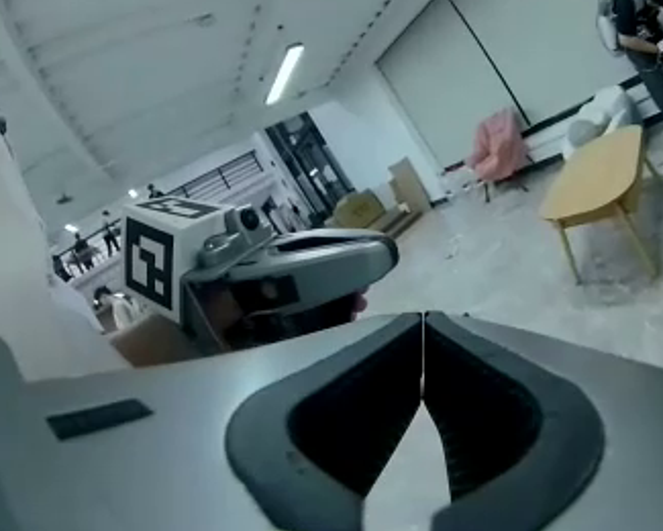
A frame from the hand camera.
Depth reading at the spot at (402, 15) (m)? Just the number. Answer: 3.07
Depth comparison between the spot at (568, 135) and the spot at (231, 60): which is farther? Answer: spot at (231, 60)
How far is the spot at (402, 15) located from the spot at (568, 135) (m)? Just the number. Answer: 2.71
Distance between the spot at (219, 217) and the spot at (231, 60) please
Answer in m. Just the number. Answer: 3.47
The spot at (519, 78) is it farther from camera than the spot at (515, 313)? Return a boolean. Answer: True
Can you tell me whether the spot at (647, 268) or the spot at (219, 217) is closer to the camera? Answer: spot at (219, 217)
